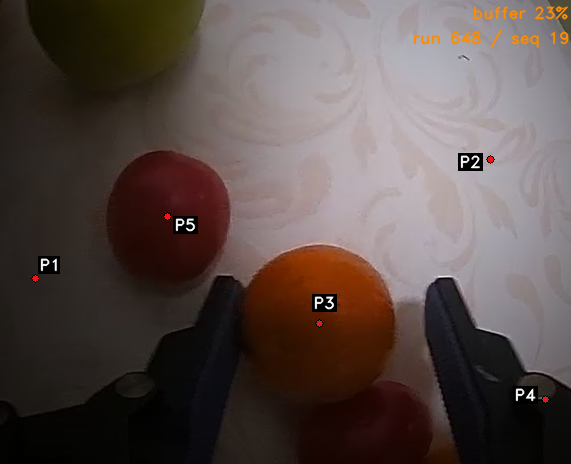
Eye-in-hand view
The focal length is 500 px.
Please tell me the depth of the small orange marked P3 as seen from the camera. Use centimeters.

About 10 centimetres.

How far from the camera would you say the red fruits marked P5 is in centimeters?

About 11 centimetres.

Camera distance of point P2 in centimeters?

About 15 centimetres.

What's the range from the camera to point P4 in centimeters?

About 7 centimetres.

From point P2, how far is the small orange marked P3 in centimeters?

About 9 centimetres.

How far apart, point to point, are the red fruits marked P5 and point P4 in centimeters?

About 9 centimetres.

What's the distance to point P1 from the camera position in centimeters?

About 13 centimetres.

